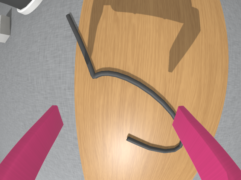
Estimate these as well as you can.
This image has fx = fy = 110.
> Tool tip moves 20 cm along its heading. Still short of the block seen at x=8, y=29 afterwards? Answer yes or no.
no
> Tell me the sideways distance I'd have to cover to line up with the block seen at x=8, y=29. (in centimeters) No need to be exact.
left by 27 cm
